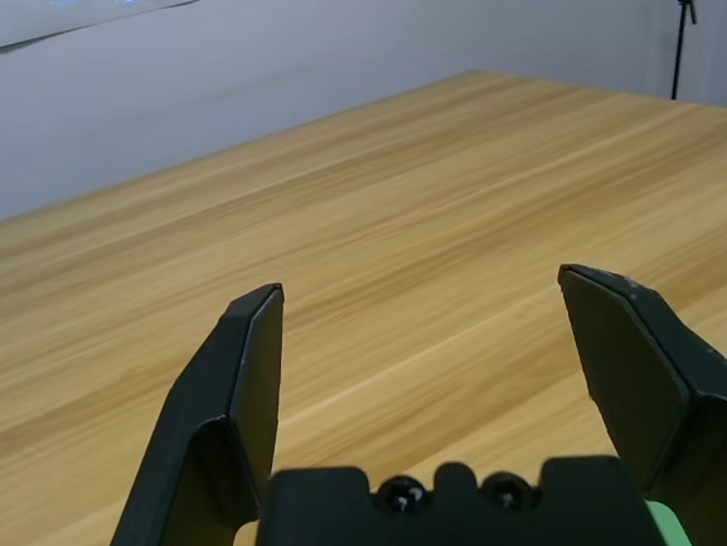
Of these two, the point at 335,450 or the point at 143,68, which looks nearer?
the point at 335,450

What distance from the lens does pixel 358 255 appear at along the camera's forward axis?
19.47 inches

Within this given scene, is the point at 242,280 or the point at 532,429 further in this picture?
the point at 242,280

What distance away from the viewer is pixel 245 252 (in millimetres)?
535

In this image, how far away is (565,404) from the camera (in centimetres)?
31.8

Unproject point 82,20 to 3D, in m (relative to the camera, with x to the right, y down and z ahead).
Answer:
(-0.441, -0.396, 0.769)

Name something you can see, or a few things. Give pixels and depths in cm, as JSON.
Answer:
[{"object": "bench", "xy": [387, 218], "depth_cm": 54.3}, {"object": "pale wall", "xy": [287, 80], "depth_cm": 93.1}]

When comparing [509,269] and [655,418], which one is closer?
[655,418]

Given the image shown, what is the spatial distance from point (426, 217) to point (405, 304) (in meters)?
0.141

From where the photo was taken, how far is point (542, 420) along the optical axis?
1.017 feet

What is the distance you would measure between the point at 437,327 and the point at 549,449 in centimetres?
13.1

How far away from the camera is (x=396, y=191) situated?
59.7 cm

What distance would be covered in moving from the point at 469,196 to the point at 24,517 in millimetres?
478

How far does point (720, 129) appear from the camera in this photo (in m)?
0.582

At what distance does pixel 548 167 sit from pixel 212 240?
401 mm

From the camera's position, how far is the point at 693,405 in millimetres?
75

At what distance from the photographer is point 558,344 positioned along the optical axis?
361 mm

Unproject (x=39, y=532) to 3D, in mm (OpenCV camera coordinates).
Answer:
(-196, 157, 297)
